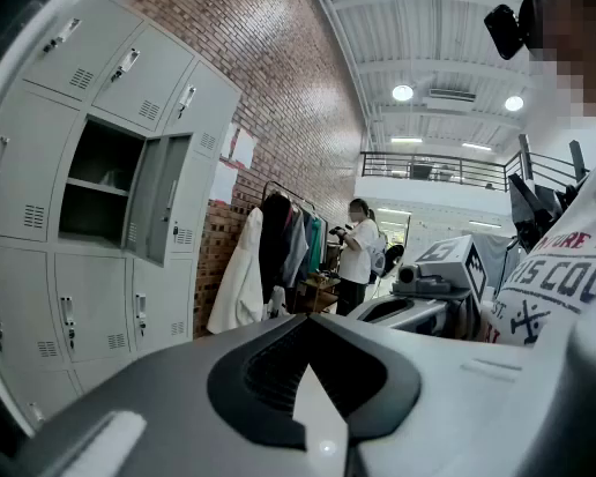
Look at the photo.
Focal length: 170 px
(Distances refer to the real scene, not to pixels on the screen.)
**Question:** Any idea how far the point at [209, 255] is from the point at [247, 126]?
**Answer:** Around 1.18 metres

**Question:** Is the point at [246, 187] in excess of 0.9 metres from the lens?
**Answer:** Yes

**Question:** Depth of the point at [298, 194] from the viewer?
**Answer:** Around 2.29 metres

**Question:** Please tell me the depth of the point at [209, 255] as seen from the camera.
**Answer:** Around 1.31 metres

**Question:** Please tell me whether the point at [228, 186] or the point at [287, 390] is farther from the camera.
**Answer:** The point at [228, 186]

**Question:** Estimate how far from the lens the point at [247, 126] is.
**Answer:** Around 1.38 metres

